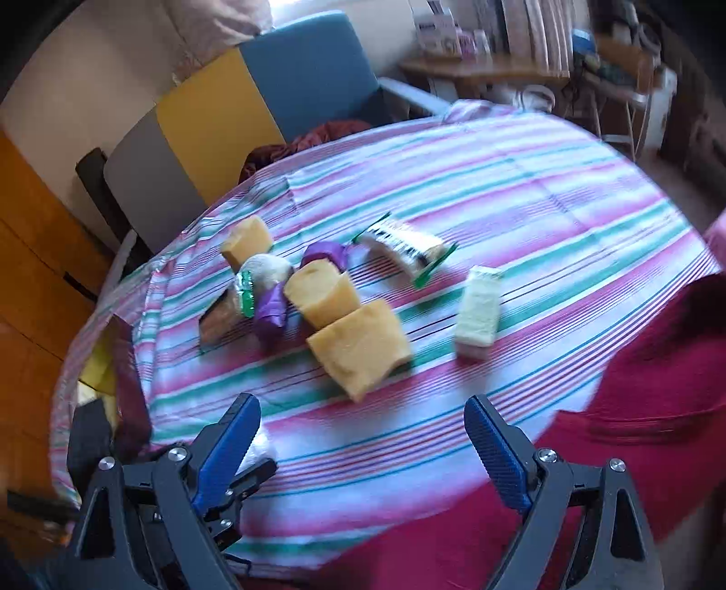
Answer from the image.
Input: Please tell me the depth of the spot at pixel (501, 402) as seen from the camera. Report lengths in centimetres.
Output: Its depth is about 19.2 centimetres.
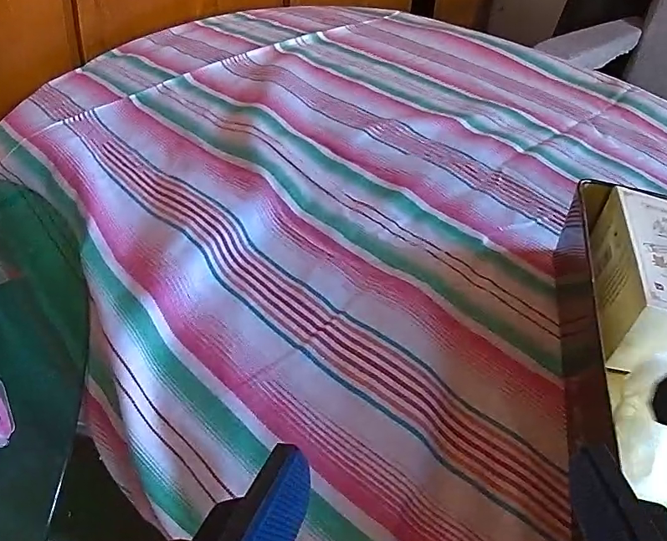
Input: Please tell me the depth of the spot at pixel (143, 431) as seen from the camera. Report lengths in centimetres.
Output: Its depth is about 21.4 centimetres.
